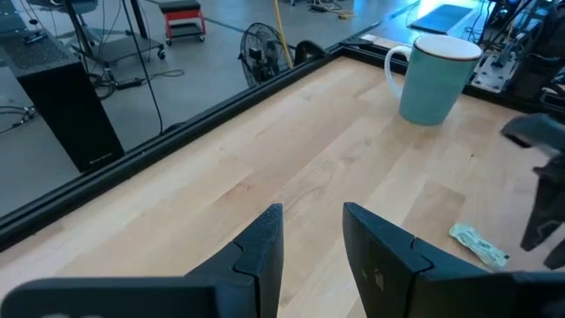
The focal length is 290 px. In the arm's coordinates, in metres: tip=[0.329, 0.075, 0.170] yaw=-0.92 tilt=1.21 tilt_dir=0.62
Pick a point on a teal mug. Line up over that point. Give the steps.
Teal mug: at (437, 78)
Where the gripper would land: below the image
Error right in the image ≈ 0.218 m
Error up in the image ≈ 0.326 m
Image right, in the arm's axes = (cos(yaw), sin(yaw)) = (cos(-0.92), sin(-0.92)) = (0.606, -0.796)
Image up, in the arm's axes = (-sin(yaw), cos(yaw)) = (0.796, 0.606)
Move = error right × image right + error up × image up = 0.218 × (0.606, -0.796) + 0.326 × (0.796, 0.606) = (0.392, 0.024) m
Goal = tip + move = (0.329, 0.075) + (0.392, 0.024) = (0.721, 0.099) m
Distance to move = √(0.392² + 0.024²) = 0.393 m
Lined up before moving (within 0.02 m)? 0.393 ≥ 0.02, so no
